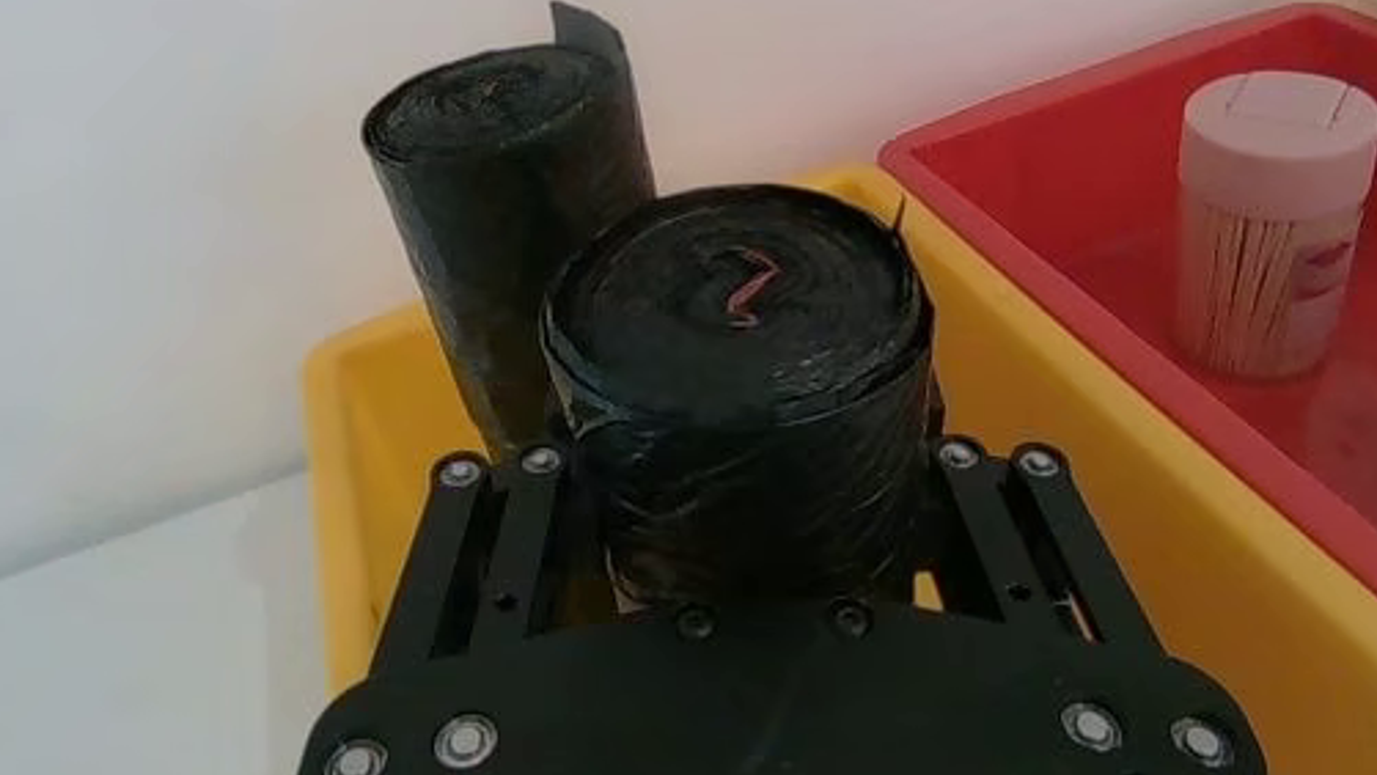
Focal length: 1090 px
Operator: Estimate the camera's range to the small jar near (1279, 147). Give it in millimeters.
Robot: about 286 mm
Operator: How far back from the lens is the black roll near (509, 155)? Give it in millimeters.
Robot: about 177 mm
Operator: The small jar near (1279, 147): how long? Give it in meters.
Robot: about 0.090 m
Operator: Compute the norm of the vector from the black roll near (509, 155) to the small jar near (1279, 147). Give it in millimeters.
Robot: about 213 mm
